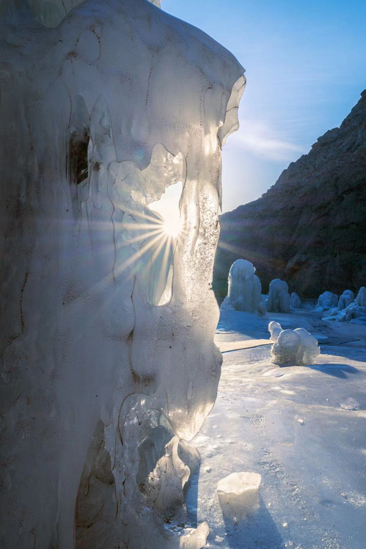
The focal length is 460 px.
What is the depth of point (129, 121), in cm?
315.8
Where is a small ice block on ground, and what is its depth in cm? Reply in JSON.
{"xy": [240, 490], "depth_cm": 346.8}
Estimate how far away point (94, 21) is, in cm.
310.9
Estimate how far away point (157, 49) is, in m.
3.181
